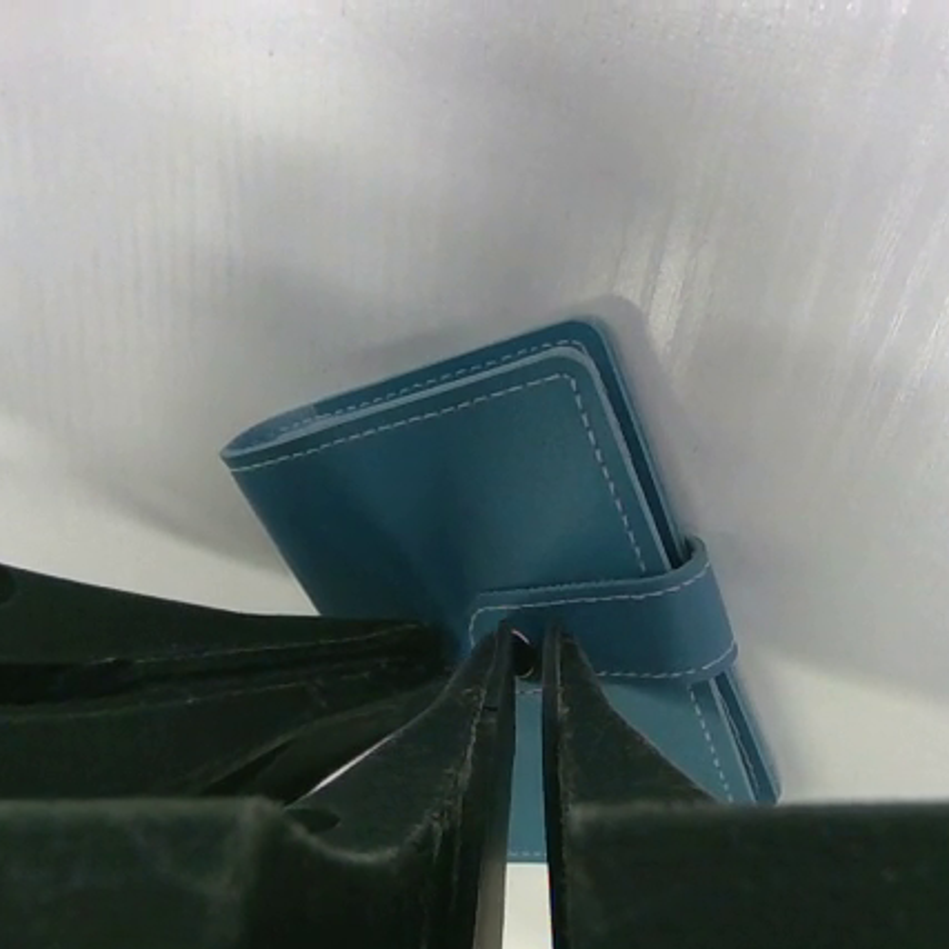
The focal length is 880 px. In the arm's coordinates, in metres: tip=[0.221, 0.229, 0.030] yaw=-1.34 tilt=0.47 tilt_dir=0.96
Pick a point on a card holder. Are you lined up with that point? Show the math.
Card holder: at (467, 494)
Where the gripper would land: (541, 635)
Error right in the picture ≈ -0.011 m
Error up in the picture ≈ 0.026 m
Picture right, in the arm's axes = (cos(yaw), sin(yaw)) = (cos(-1.34), sin(-1.34)) = (0.229, -0.973)
Picture up, in the arm's axes = (-sin(yaw), cos(yaw)) = (0.973, 0.229)
Move = error right × picture right + error up × picture up = -0.011 × (0.229, -0.973) + 0.026 × (0.973, 0.229) = (0.023, 0.017) m
New position = tip + move = (0.221, 0.229) + (0.023, 0.017) = (0.244, 0.246) m
Distance to move = √(0.023² + 0.017²) = 0.029 m
Lined up (within 0.02 m)? 0.029 ≥ 0.02, so no
